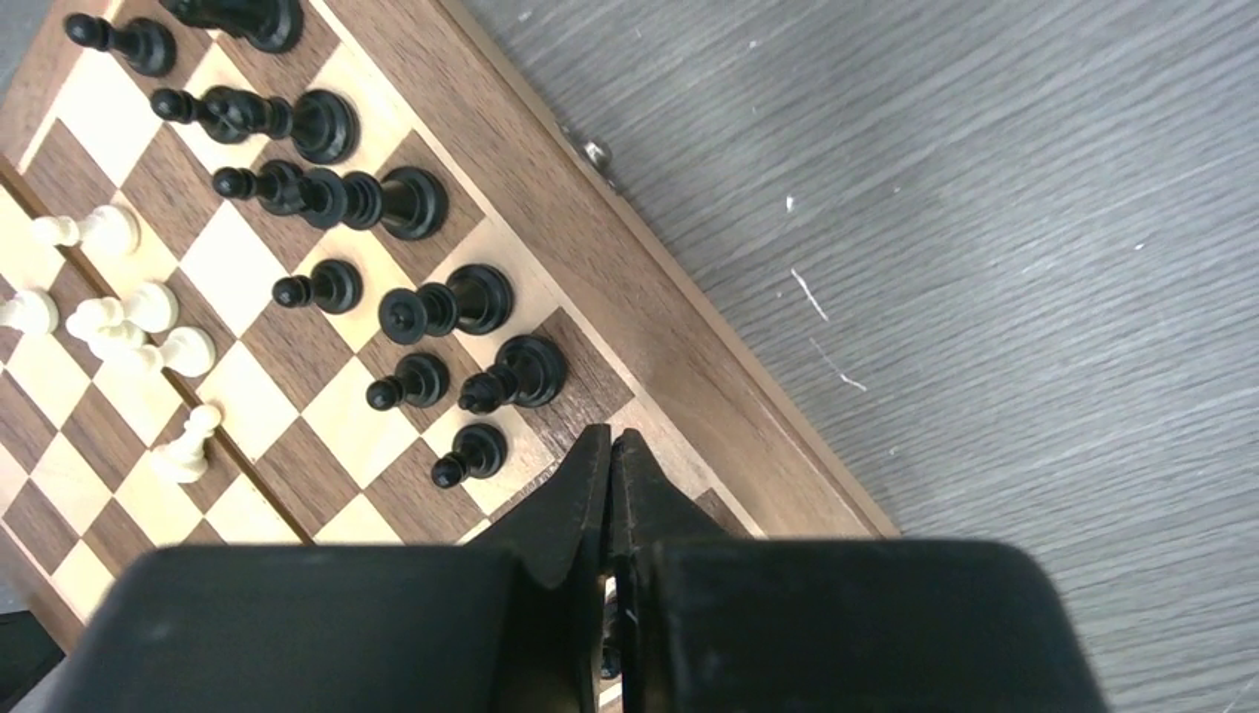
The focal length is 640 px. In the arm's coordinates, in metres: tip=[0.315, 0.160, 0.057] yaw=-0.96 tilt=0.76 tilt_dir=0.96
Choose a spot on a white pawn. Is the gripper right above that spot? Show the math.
White pawn: pixel (28, 312)
Where the gripper would land: (634, 420)
Gap right in the picture ≈ -0.208 m
Gap up in the picture ≈ 0.024 m
Picture right, in the arm's axes = (cos(yaw), sin(yaw)) = (cos(-0.96), sin(-0.96)) = (0.574, -0.819)
Picture up, in the arm's axes = (-sin(yaw), cos(yaw)) = (0.819, 0.574)
Move = gap right × picture right + gap up × picture up = -0.208 × (0.574, -0.819) + 0.024 × (0.819, 0.574) = (-0.100, 0.184) m
New position = tip + move = (0.315, 0.160) + (-0.100, 0.184) = (0.215, 0.344) m
Length of the move = √((-0.100)² + 0.184²) = 0.209 m
Lined up (within 0.02 m)? 0.209 ≥ 0.02, so no
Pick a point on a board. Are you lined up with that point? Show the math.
Board: pixel (334, 459)
Where the gripper would land: (634, 420)
Gap right in the picture ≈ -0.096 m
Gap up in the picture ≈ -0.020 m
Picture right, in the arm's axes = (cos(yaw), sin(yaw)) = (cos(-0.96), sin(-0.96)) = (0.574, -0.819)
Picture up, in the arm's axes = (-sin(yaw), cos(yaw)) = (0.819, 0.574)
Move = gap right × picture right + gap up × picture up = -0.096 × (0.574, -0.819) + (-0.020) × (0.819, 0.574) = (-0.071, 0.067) m
New position = tip + move = (0.315, 0.160) + (-0.071, 0.067) = (0.244, 0.227) m
Length of the move = √((-0.071)² + 0.067²) = 0.098 m
Lined up (within 0.02 m)? 0.098 ≥ 0.02, so no
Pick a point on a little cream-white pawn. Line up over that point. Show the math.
Little cream-white pawn: pixel (181, 464)
Where the gripper would land: (634, 420)
Gap right in the picture ≈ -0.141 m
Gap up in the picture ≈ -0.021 m
Picture right, in the arm's axes = (cos(yaw), sin(yaw)) = (cos(-0.96), sin(-0.96)) = (0.574, -0.819)
Picture up, in the arm's axes = (-sin(yaw), cos(yaw)) = (0.819, 0.574)
Move = gap right × picture right + gap up × picture up = -0.141 × (0.574, -0.819) + (-0.021) × (0.819, 0.574) = (-0.098, 0.103) m
New position = tip + move = (0.315, 0.160) + (-0.098, 0.103) = (0.217, 0.263) m
Length of the move = √((-0.098)² + 0.103²) = 0.142 m
Lined up to begin with (within 0.02 m)? 0.142 ≥ 0.02, so no
